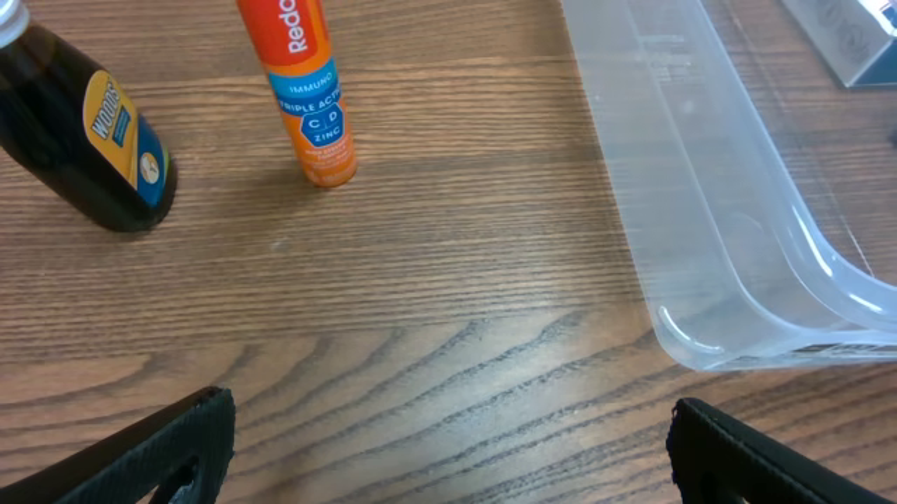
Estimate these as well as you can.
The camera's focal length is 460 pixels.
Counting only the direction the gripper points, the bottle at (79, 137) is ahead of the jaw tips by 0.09 m.
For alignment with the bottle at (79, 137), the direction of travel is left.
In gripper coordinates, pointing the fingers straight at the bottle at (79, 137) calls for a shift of 0.13 m to the left and 0.04 m up.
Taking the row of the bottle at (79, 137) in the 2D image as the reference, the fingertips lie below it.
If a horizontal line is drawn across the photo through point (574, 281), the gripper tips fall below it.
